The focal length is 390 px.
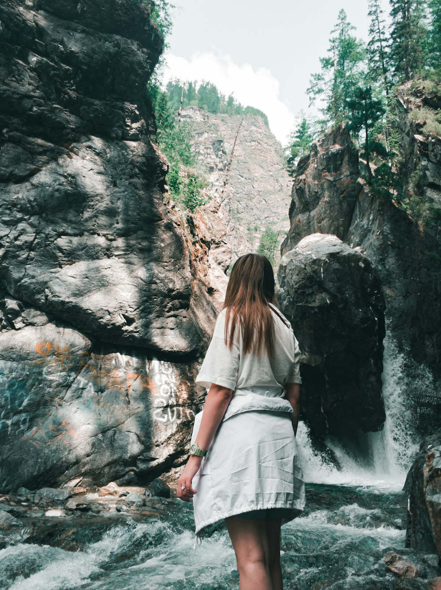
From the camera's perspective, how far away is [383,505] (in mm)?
7297

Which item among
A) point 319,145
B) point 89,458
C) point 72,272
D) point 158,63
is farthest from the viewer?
point 319,145

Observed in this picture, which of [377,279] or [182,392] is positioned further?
[377,279]

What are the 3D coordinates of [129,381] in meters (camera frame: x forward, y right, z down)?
(8.99, -2.09, 2.00)

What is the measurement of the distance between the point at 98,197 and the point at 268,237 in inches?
1675

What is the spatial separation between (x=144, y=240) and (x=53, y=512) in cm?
651

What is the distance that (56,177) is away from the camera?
379 inches

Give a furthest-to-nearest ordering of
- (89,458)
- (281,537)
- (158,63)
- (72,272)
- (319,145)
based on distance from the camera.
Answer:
(319,145) → (158,63) → (72,272) → (89,458) → (281,537)

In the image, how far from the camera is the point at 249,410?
1771mm

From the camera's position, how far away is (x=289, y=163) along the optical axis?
94.3 ft

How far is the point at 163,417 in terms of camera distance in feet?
29.1

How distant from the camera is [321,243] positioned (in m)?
12.2

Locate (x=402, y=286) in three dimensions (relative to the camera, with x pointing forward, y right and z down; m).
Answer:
(13.66, 6.36, -0.31)

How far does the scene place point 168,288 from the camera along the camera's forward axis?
10.1 metres

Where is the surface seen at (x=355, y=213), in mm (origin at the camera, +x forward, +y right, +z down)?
(18422, 6342, -3820)

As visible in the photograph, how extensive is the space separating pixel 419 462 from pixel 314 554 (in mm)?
1876

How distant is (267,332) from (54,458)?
7.21 meters

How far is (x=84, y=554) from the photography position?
15.2ft

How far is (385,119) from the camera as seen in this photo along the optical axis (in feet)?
68.9

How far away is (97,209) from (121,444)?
18.7 feet

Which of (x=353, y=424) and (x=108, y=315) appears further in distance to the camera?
(x=353, y=424)

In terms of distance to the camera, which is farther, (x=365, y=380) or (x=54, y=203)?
(x=365, y=380)

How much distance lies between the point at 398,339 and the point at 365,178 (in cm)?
936
